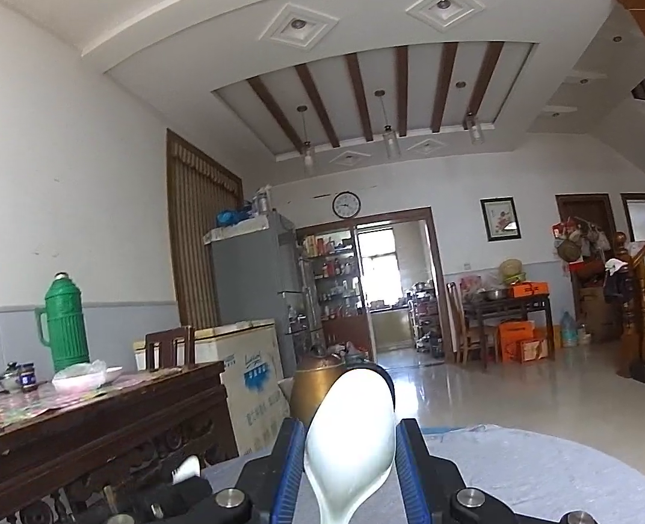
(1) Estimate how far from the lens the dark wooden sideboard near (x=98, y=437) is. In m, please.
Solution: approx. 0.52 meters
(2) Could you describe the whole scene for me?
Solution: This is a spacious, high-ceilinged room with white walls, dark wooden ceiling beams and a shiny floor. A dark carved wooden piece of furniture with a green thermos stands on the left, near a grey refrigerator, while a table with orange boxes around it is on the right. In front, a black and blue gripper holds a white spoon-like object above a surface with a pale covering.
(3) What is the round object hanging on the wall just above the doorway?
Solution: A wall clock
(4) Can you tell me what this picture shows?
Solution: A gripper holds a white spoon-shaped object upright in a large home interior, with furniture around the room and an open doorway at the back.
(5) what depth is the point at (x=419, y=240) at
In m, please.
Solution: approx. 4.91 meters
